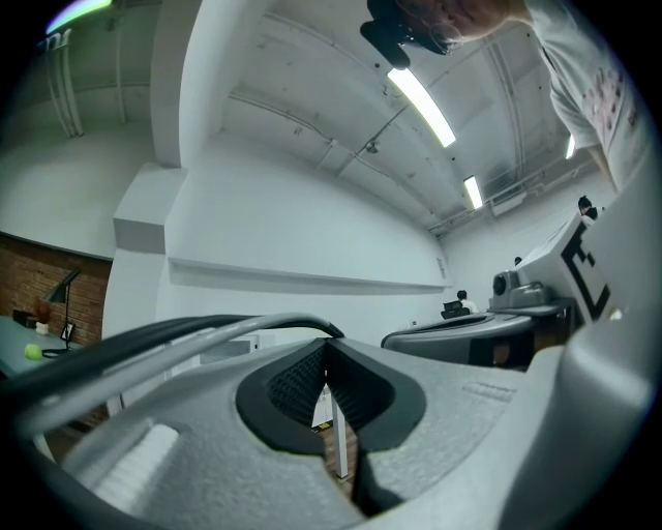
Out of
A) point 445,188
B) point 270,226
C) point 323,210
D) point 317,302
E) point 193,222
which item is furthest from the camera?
point 445,188

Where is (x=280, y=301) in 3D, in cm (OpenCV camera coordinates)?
(-41.5, 34.6, 128.2)

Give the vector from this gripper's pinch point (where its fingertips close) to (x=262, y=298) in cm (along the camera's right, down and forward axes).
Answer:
(-55.7, 25.2, 109.4)

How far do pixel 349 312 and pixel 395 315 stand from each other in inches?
34.94

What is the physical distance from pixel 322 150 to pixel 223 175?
1.303 metres

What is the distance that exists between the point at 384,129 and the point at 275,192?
159.7 cm

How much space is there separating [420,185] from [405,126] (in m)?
1.389

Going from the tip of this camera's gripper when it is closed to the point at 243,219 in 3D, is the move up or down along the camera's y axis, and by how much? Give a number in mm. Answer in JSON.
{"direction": "up", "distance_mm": 397}

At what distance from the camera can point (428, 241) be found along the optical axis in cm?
367.0

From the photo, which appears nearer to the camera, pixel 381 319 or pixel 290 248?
pixel 290 248

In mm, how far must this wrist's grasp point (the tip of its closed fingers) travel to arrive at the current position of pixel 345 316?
1601

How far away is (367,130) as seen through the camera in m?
1.731

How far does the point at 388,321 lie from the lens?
195.1 cm

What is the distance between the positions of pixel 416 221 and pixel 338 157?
104.60 inches

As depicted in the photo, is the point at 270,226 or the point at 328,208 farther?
the point at 328,208

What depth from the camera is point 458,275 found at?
3.767 meters

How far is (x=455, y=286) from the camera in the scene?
12.456ft

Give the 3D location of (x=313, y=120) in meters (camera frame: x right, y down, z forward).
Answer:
(-0.190, -1.761, 1.551)

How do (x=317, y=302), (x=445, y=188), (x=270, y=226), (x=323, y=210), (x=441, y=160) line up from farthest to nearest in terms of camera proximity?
(x=445, y=188)
(x=441, y=160)
(x=323, y=210)
(x=317, y=302)
(x=270, y=226)

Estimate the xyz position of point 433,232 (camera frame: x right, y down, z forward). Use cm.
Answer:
(311.9, -86.7, 410.3)

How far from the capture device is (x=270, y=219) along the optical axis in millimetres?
1324

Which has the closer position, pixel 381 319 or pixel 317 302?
pixel 317 302

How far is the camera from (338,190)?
209.7cm

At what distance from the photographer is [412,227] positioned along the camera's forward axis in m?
3.290

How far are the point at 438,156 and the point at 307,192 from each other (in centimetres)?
239.8

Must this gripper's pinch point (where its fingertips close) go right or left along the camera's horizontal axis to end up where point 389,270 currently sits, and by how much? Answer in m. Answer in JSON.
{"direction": "right", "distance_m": 0.842}

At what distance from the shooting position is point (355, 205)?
219.1 cm
